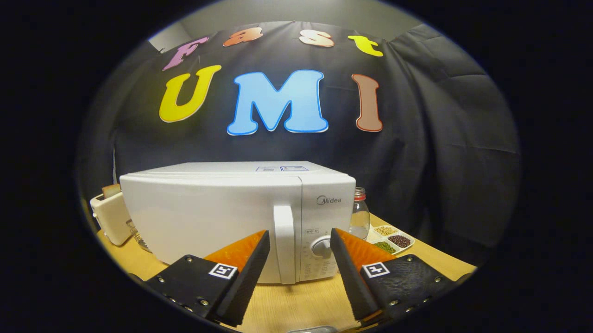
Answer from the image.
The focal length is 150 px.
From the lens, the spot at pixel (252,138) is about 19 in away.
The range from the camera to the door handle at (284,243) is 6 in.
The photo places the spot at pixel (259,180) at a depth of 7 in.
Measured from the camera, the spot at pixel (248,118) is 18 in away.
Looking through the camera, the spot at pixel (415,114) is about 21 in away.
Judging by eye, the spot at pixel (332,271) is 9 in from the camera.
